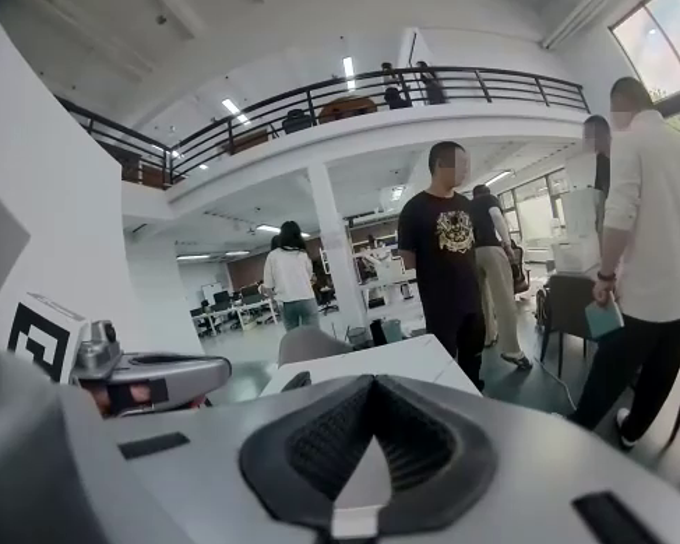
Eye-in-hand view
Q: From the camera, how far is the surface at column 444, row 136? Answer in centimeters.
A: 218 cm.
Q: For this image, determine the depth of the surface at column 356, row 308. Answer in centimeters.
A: 264 cm.
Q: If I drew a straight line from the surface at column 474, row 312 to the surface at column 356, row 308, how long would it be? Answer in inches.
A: 69 in.
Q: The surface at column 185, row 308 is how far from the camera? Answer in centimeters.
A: 407 cm.
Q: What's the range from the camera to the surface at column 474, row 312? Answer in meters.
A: 0.97 m.
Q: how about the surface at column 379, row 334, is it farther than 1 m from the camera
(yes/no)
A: Yes.
